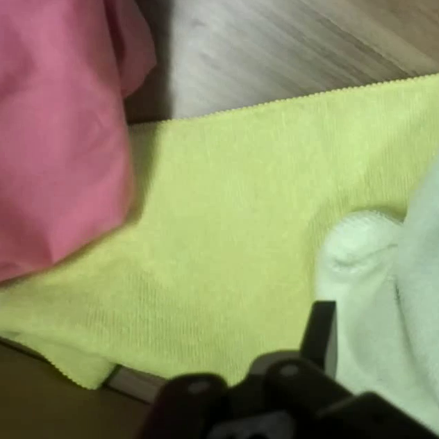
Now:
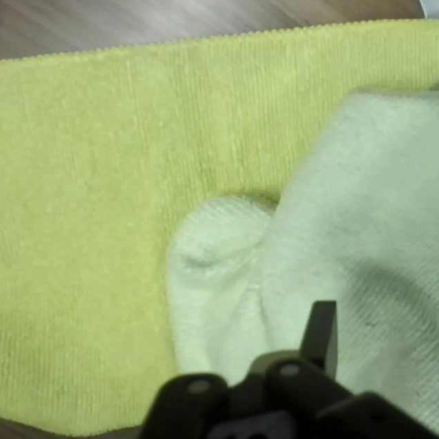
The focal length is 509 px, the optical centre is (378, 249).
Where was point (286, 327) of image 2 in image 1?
[417, 308]
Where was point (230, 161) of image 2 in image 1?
[359, 183]
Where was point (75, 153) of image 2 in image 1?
[243, 183]
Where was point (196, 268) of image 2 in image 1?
[342, 267]
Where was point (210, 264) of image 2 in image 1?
[352, 264]
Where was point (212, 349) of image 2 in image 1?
[351, 328]
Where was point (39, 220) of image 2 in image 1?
[216, 236]
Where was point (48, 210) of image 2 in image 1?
[223, 228]
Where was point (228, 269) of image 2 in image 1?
[366, 266]
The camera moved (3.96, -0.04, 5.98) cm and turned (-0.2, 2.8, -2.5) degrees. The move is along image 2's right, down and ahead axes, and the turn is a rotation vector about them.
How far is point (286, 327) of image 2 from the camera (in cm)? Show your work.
Same point in image 1: (417, 308)
Lens distortion: small
Without the rotation = (417, 308) rotated by (0.2, -2.8, 2.5) degrees = (389, 307)
Disparity in x = 389 − 286 = 103 px
Pixels from centre = 389 − 378 = 11 px
Depth = (focal length × move right − pixels from centre × move ahead) ÷ disparity = (509 × 3.96 − 11 × 5.98) ÷ 103 = (2015.64 − 65.78) ÷ 103 = 1949.86 ÷ 103 = 18.9 cm
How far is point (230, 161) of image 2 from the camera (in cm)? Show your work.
Same point in image 1: (359, 183)
Lens distortion: small
Without the rotation = (359, 183) rotated by (0.2, -2.8, 2.5) degrees = (337, 180)
Disparity in x = 337 − 230 = 107 px
Pixels from centre = 337 − 378 = -41 px
Depth = (focal length × move right − pixels from centre × move ahead) ÷ disparity = (509 × 3.96 − (-41) × 5.98) ÷ 107 = (2015.64 − (-245.18)) ÷ 107 = 2260.82 ÷ 107 = 21.1 cm
